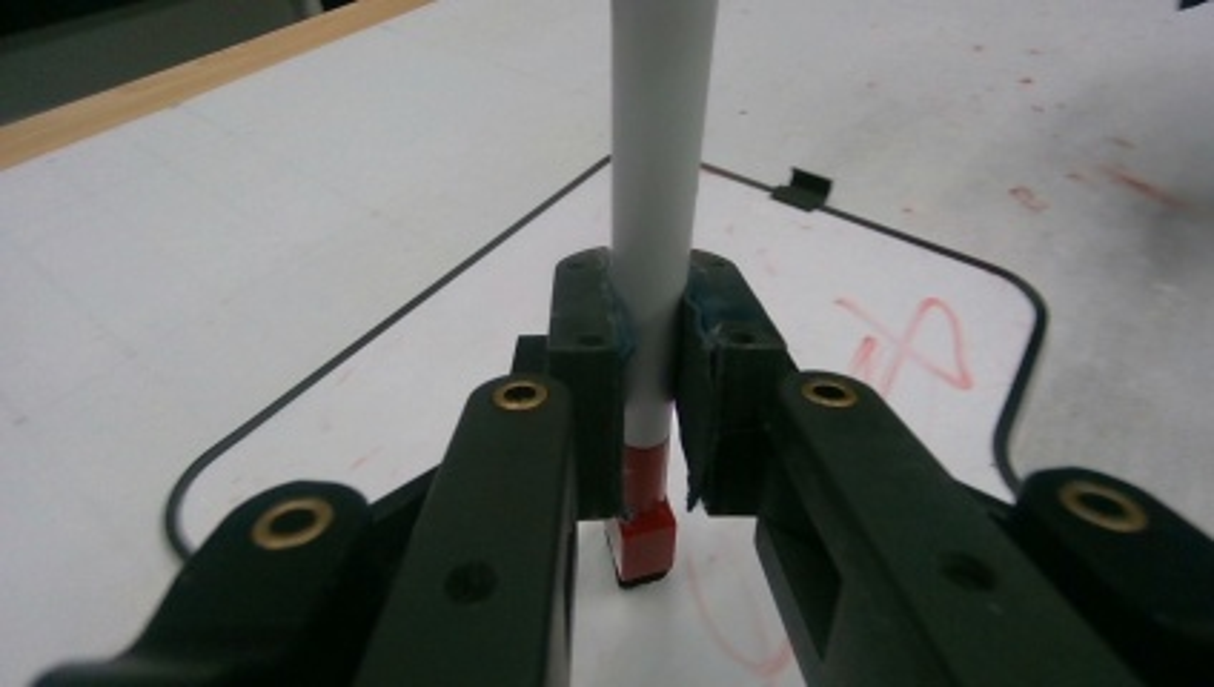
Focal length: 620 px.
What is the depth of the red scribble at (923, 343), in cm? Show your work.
Physical size ≈ 3.1 cm
Edges: (856, 346), (962, 342)
Size in the image = √((962 - 856)² + (346 - 342)²) = 106 px
Depth = focal length × physical size / size in the image = 620 × 3.1 / 106 = 18.1 cm
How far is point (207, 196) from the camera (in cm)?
24.2
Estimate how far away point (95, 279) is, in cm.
20.9
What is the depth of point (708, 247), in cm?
20.8
